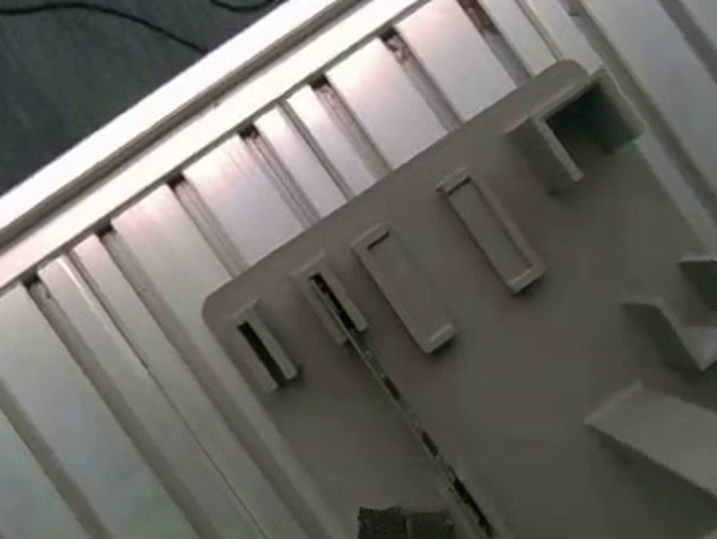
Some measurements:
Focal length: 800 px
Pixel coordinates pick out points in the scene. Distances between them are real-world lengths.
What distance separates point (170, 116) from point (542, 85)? 0.171 metres
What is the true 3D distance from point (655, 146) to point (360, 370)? 0.173 metres
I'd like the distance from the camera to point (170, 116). 0.365 metres
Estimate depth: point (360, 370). 0.361 metres
